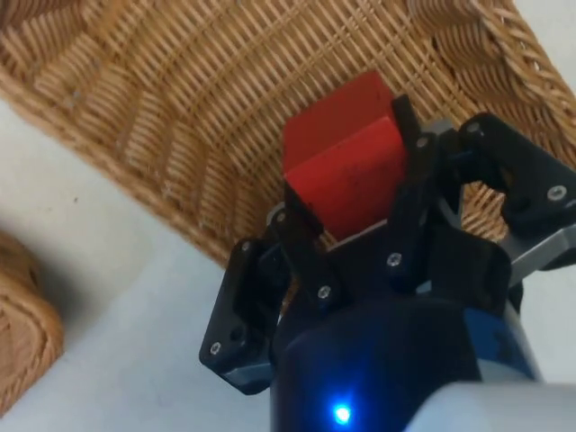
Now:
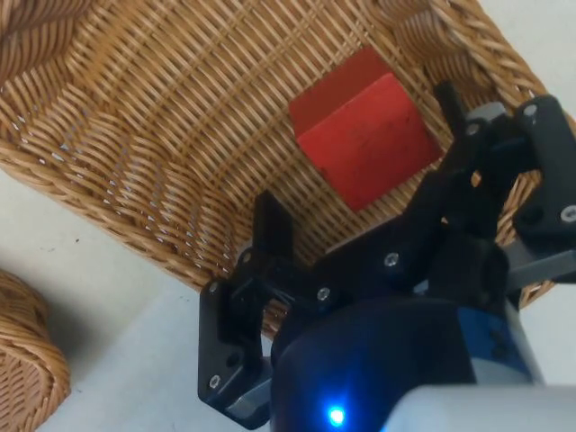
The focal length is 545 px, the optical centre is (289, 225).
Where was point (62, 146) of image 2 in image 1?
[74, 93]
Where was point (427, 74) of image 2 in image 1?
[435, 46]
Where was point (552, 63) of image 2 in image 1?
[554, 44]
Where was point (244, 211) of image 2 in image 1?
[246, 176]
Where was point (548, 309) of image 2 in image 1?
[534, 292]
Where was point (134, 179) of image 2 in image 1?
[142, 133]
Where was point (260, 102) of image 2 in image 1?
[271, 64]
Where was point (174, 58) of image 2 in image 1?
[188, 13]
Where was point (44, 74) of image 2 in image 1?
[60, 19]
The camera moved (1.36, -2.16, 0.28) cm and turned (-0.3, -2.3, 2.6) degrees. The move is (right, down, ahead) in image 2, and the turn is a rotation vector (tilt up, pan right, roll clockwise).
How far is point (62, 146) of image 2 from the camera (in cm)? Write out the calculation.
In image 1: (74, 93)
Lens distortion: small
Corrected for the turn = (74, 93) rotated by (0.3, 2.3, -2.6) degrees = (93, 101)
Disparity in y = 101 - 146 = -45 px
Pixels from centre = 101 - 225 = -124 px
Depth = (focal length * move down - pixels from centre * move ahead) / disparity = (545 * (-2.16) - (-124) * 0.28) / (-45) = (-1177.2 - (-34.72)) / (-45) = -1142.48 / (-45) = 25.4 cm
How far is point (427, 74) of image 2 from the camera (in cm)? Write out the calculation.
In image 1: (435, 46)
Lens distortion: small
Corrected for the turn = (435, 46) rotated by (0.3, 2.3, -2.6) degrees = (450, 34)
Disparity in y = 34 - 74 = -40 px
Pixels from centre = 34 - 225 = -191 px
Depth = (focal length * move down - pixels from centre * move ahead) / disparity = (545 * (-2.16) - (-191) * 0.28) / (-40) = (-1177.2 - (-53.48)) / (-40) = -1123.72 / (-40) = 28.1 cm
